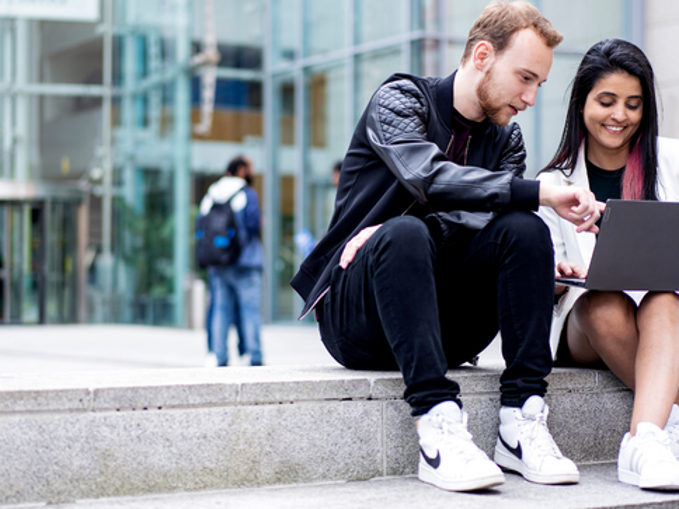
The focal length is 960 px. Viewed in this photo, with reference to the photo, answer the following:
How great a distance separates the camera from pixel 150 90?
16.6m

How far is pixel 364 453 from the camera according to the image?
103 inches

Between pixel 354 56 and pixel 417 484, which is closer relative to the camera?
pixel 417 484

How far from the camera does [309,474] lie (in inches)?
101

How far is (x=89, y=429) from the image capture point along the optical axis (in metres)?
2.35

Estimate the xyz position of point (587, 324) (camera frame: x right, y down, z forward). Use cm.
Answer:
(74, 21, 283)

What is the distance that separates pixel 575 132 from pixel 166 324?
1324cm

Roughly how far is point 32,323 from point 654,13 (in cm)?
1122

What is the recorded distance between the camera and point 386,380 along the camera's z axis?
103 inches

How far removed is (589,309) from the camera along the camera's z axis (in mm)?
2796

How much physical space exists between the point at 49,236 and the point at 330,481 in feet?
49.1

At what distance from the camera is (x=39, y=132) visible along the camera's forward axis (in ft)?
57.5

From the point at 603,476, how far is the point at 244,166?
501 centimetres

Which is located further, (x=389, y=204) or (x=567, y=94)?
(x=567, y=94)

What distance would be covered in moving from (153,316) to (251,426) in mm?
13856

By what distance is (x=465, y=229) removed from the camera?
8.60 ft

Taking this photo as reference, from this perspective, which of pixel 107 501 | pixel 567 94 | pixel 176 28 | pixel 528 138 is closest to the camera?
pixel 107 501

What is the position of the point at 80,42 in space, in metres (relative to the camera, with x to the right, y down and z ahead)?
(-4.70, -3.85, 17.63)

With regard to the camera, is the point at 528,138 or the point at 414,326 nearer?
the point at 414,326

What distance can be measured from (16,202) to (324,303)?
1483 cm

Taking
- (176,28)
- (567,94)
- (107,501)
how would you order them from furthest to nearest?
(176,28) → (567,94) → (107,501)

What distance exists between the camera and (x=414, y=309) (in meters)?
2.35

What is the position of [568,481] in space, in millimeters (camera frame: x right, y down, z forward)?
(593, 588, 2455)
